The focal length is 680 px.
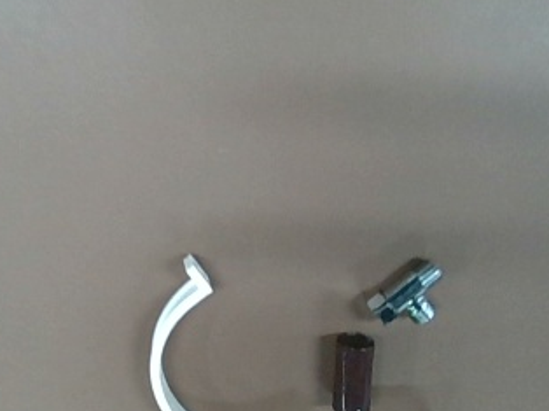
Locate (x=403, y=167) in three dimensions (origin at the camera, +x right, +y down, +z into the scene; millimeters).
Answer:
(94, -28, 518)

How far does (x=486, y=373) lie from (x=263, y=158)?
0.853ft

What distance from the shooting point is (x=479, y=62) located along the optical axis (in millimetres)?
506

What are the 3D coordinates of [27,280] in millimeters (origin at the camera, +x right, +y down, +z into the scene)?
(-190, 58, 501)

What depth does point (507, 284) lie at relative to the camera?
0.552 meters

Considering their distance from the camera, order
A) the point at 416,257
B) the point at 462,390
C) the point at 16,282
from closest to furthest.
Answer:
the point at 16,282
the point at 416,257
the point at 462,390

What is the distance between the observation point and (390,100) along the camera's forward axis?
0.504 meters

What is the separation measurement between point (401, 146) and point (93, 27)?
237mm

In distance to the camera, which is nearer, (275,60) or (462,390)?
(275,60)

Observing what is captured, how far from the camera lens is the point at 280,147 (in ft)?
1.646

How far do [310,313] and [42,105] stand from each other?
257mm

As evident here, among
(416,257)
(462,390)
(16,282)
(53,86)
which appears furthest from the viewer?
(462,390)

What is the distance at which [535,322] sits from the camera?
564mm

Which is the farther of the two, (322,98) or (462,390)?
(462,390)

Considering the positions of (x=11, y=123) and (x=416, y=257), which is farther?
(x=416, y=257)

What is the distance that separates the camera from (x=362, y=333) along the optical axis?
0.547m

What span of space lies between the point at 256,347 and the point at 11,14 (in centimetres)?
30.7

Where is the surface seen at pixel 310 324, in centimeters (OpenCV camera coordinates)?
(2.7, 9.4, 53.9)

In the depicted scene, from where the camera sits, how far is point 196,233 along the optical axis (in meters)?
0.510

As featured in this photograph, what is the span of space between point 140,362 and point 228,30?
0.264 m

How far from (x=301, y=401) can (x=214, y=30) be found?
301mm

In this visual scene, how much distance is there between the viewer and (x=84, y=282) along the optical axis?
0.508m

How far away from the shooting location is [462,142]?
51.9cm
